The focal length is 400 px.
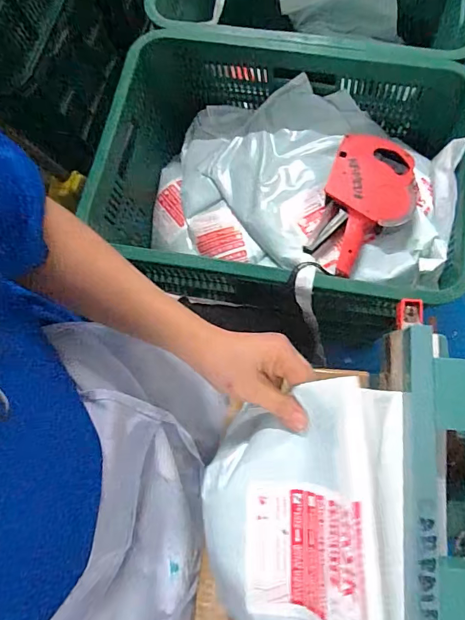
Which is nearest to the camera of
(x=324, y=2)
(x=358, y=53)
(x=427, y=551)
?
(x=427, y=551)

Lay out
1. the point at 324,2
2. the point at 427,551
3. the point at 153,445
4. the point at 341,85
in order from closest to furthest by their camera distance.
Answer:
the point at 427,551, the point at 153,445, the point at 341,85, the point at 324,2

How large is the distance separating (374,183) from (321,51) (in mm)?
208

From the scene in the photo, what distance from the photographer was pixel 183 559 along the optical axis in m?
0.45

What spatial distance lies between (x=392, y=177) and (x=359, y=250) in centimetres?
12.2

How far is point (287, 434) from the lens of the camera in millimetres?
350

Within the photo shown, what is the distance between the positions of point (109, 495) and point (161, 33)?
617 mm

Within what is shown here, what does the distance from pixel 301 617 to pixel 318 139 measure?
618 millimetres

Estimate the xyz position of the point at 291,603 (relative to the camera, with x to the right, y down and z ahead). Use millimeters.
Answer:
(52, 227, 324)

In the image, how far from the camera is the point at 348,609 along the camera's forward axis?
27.0cm

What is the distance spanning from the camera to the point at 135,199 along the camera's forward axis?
669mm

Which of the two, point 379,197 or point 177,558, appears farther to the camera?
point 379,197

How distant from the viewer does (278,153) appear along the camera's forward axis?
656 mm

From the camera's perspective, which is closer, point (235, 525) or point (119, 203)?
point (235, 525)

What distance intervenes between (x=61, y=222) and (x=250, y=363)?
196mm

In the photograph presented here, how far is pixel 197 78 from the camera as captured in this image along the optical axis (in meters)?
0.66

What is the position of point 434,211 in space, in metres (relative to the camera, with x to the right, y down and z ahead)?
(0.314, -0.154, 0.558)

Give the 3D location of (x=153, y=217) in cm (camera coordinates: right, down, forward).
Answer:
(-12.7, -17.1, 72.5)

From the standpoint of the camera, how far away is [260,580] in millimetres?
334

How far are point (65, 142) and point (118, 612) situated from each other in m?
0.86

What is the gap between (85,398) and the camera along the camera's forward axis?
1.281 ft

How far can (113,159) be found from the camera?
593 mm

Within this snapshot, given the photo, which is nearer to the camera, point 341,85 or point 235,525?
point 235,525
